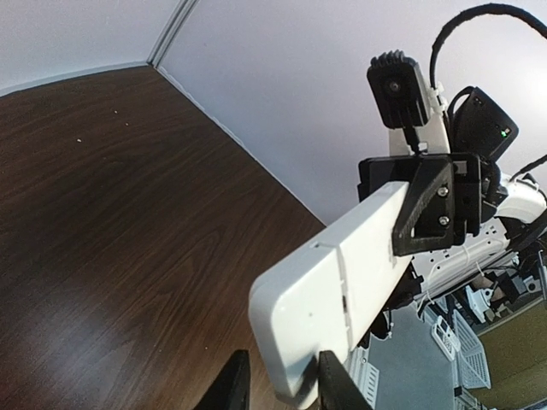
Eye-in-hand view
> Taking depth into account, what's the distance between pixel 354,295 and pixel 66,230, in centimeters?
33.6 centimeters
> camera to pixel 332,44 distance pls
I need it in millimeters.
536 millimeters
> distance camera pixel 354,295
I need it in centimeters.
11.2 centimeters
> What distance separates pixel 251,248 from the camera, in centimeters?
48.0 centimeters
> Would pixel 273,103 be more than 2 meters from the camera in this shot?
nope
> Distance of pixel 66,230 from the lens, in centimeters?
28.2 centimeters
